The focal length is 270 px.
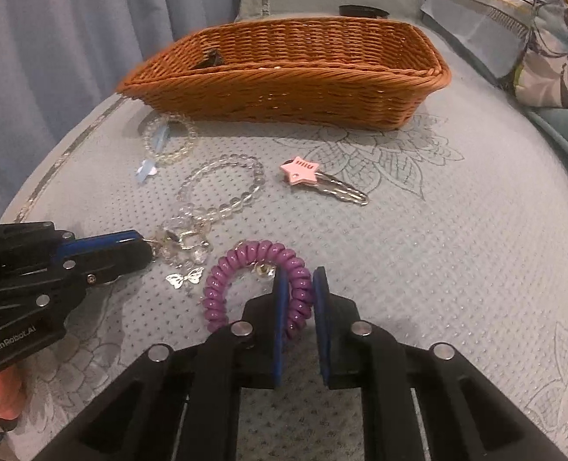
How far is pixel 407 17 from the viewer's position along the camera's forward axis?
2.260ft

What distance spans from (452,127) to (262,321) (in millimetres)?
232

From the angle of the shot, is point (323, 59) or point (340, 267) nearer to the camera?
point (340, 267)

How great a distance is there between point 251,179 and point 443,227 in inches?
4.92

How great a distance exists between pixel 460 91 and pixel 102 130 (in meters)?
0.472

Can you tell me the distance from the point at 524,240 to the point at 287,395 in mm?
171

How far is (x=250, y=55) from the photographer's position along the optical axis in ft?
0.959

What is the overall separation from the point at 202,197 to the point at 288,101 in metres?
0.094

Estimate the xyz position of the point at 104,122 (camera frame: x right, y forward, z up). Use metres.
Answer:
(-0.258, 0.296, 0.147)

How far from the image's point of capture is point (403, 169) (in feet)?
0.548

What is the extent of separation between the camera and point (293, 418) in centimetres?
9.3

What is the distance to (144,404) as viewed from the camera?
51 millimetres

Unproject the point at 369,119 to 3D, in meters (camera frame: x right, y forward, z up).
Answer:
(0.065, 0.185, 0.084)

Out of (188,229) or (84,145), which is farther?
(84,145)

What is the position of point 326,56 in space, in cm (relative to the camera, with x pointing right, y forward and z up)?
(4.8, 26.8, 20.6)

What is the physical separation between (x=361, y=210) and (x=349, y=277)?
0.143ft

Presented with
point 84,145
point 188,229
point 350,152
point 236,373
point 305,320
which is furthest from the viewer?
point 84,145

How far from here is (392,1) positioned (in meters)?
0.665

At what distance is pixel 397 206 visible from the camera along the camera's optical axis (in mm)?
149

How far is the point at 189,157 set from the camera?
0.201 meters

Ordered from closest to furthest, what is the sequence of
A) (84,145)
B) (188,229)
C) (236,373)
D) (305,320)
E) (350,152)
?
1. (236,373)
2. (305,320)
3. (188,229)
4. (350,152)
5. (84,145)

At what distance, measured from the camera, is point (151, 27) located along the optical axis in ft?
1.745
